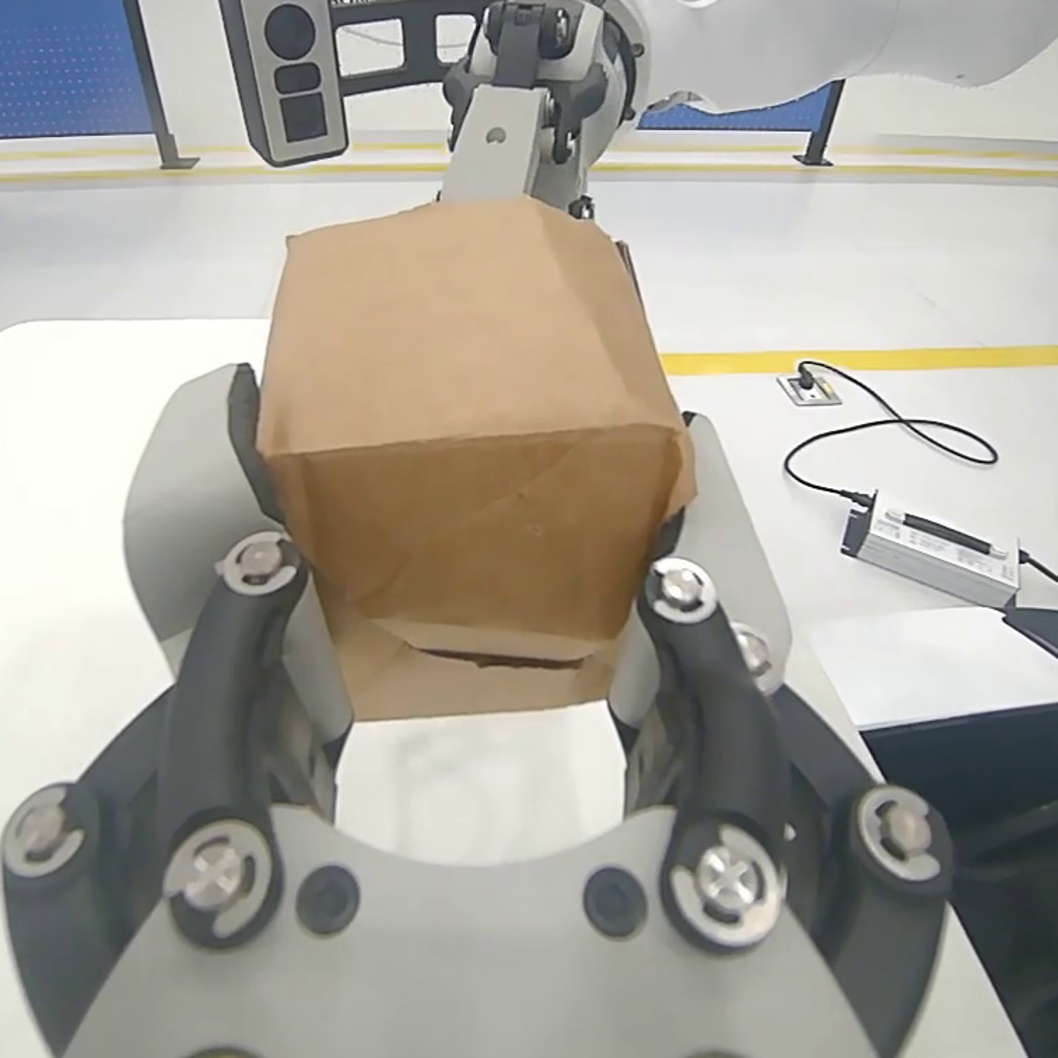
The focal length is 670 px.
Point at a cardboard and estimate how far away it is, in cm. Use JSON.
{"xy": [473, 440], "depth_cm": 9.9}
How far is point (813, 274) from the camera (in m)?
2.132
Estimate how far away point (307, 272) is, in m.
0.128
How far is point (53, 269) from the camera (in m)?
2.079
